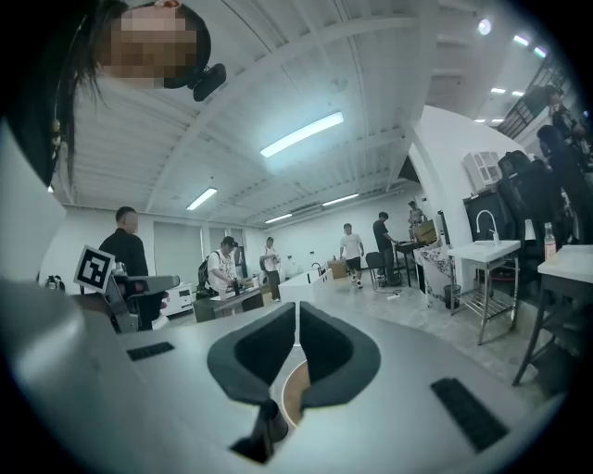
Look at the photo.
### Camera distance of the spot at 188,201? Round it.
About 3.0 metres

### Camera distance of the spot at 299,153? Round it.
About 2.3 metres

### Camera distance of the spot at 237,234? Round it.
About 5.1 metres

